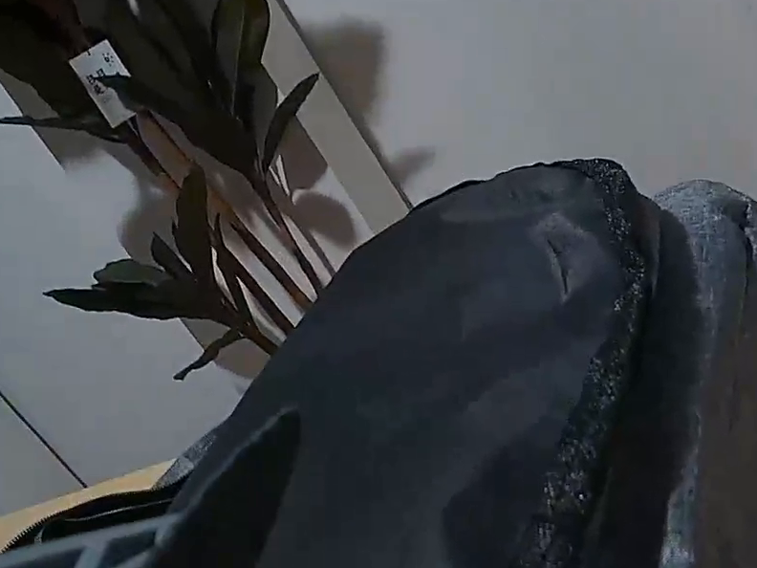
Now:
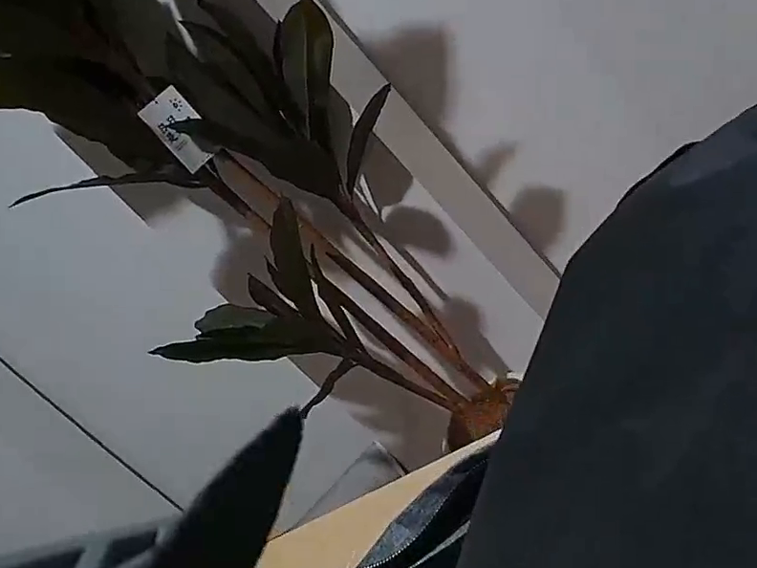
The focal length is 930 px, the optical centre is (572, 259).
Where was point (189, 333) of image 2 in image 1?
[86, 281]
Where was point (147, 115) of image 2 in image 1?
[78, 64]
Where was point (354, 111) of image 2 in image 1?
[279, 93]
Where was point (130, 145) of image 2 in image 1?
[57, 91]
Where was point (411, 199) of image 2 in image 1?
[322, 186]
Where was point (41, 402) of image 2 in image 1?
out of view
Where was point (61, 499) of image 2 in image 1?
out of view
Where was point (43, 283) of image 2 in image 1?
out of view
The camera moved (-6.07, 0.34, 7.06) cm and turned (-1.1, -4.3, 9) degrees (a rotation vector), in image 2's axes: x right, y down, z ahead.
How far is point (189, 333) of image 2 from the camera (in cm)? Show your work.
Same point in image 1: (86, 281)
Lens distortion: too large to triangulate
Estimated depth ≈ 208.5 cm
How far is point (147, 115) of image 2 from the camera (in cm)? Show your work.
Same point in image 1: (78, 64)
Lens distortion: too large to triangulate
Estimated depth ≈ 140.8 cm
